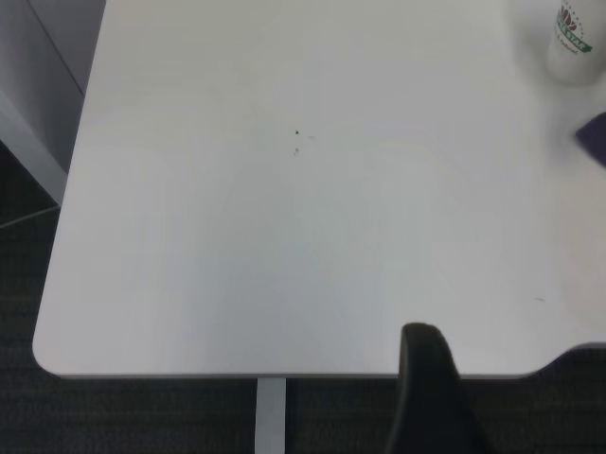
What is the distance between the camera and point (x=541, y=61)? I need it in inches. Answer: Roughly 23.8 inches from the viewpoint.
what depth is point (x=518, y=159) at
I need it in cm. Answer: The depth is 55.7 centimetres.
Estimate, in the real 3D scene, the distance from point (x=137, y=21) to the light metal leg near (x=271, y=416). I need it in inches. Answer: Approximately 35.3 inches.
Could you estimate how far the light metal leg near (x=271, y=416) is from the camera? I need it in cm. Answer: The light metal leg near (x=271, y=416) sits about 127.5 centimetres away.
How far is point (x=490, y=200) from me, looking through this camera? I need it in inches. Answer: The depth is 21.2 inches.
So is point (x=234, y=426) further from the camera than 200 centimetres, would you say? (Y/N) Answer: N
